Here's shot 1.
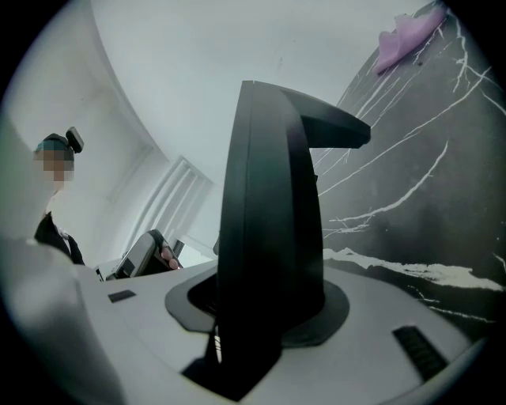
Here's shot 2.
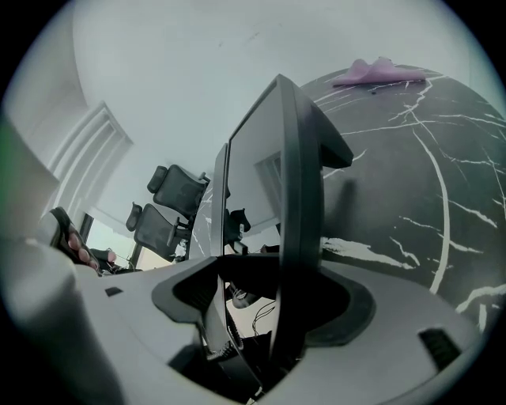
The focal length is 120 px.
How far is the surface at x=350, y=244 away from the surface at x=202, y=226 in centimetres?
31.7 centimetres
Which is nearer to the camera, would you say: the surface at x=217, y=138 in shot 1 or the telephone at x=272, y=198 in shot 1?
the telephone at x=272, y=198 in shot 1
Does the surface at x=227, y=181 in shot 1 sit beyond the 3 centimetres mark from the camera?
yes
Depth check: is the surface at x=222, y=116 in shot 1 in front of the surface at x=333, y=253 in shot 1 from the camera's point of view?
no
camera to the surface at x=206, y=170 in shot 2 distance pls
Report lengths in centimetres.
121.4 centimetres
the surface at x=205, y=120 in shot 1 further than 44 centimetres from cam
yes
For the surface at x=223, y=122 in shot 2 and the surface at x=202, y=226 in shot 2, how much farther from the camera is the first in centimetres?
32.3 centimetres
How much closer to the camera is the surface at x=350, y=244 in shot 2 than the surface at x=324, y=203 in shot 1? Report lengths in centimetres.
15.1 centimetres
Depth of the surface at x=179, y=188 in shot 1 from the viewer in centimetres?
158.4 centimetres
